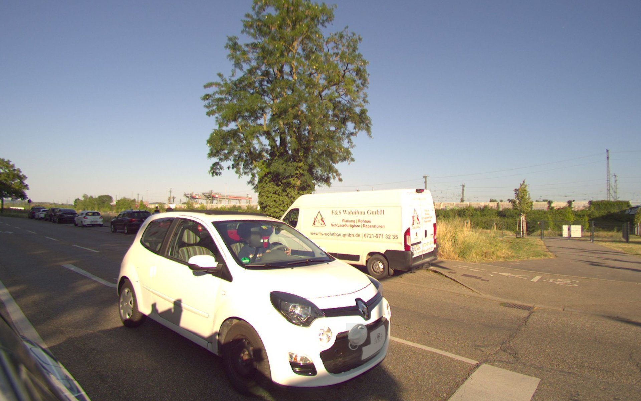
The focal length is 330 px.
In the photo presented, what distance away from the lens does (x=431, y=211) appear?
9.93 meters

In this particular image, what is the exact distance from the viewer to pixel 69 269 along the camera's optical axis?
321 inches

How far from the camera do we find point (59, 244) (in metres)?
14.3

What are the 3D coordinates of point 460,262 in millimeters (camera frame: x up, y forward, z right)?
(-2169, 11868, 5169)

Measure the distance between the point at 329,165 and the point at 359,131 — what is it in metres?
6.47

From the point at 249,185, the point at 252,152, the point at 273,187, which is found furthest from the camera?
the point at 249,185

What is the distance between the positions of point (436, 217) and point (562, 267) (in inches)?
212

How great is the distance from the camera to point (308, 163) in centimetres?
2118

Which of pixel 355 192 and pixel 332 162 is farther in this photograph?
pixel 332 162

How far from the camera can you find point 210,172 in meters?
21.9

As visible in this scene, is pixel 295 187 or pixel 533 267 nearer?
pixel 533 267

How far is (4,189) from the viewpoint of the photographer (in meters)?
65.6

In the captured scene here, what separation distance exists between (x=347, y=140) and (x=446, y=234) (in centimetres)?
1297

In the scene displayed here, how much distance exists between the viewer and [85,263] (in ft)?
30.6

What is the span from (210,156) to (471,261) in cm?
1696

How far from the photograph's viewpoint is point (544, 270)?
35.0ft

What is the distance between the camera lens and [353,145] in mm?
25081

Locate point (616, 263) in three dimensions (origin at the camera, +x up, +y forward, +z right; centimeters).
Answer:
(-243, 1307, 1181)

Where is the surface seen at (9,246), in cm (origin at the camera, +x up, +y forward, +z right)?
(-177, 1296, -1192)

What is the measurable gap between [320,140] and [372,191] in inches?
438

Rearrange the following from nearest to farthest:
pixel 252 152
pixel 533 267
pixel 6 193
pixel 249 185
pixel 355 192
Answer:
1. pixel 355 192
2. pixel 533 267
3. pixel 252 152
4. pixel 249 185
5. pixel 6 193

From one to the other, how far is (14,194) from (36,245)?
2913 inches

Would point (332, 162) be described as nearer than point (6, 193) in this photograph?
Yes
